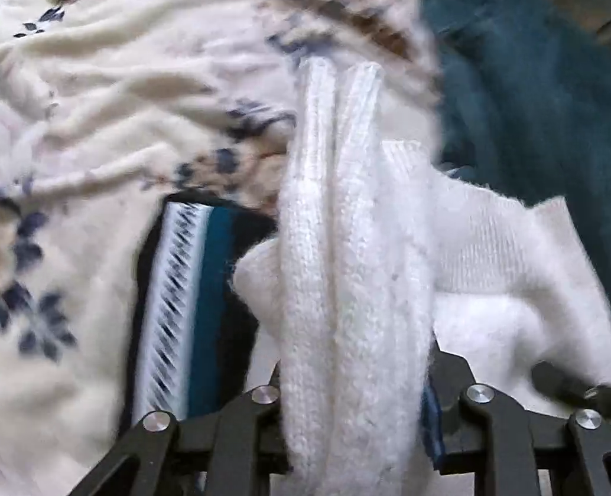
- So how far away from us is the spot at pixel [310, 50] in this picture? I need it in centimetres. Tell me briefly.
- 42 cm from the camera.
- So how far away from us is the spot at pixel [355, 296] in this picture? I need it in centimetres. Tell me briefly.
- 8 cm from the camera.
- So how far away from us is the spot at pixel [559, 135] in this picture? I need it in centimetres. Tell me briefly.
- 44 cm from the camera.
- So how far away from us is the spot at pixel [306, 294] in this picture? I need it in centimetres. Tell me briefly.
- 9 cm from the camera.
- So how far away from us is the spot at pixel [143, 170] in this picture? I need it in centimetres. Tell me briefly.
- 29 cm from the camera.
- So how far away from us is the spot at pixel [221, 441] in this picture? I need it in centimetres. Tell me briefly.
- 7 cm from the camera.
- In this picture, how far from the camera is the spot at pixel [135, 208]? I need it in centimetres. Tell me briefly.
- About 28 cm.
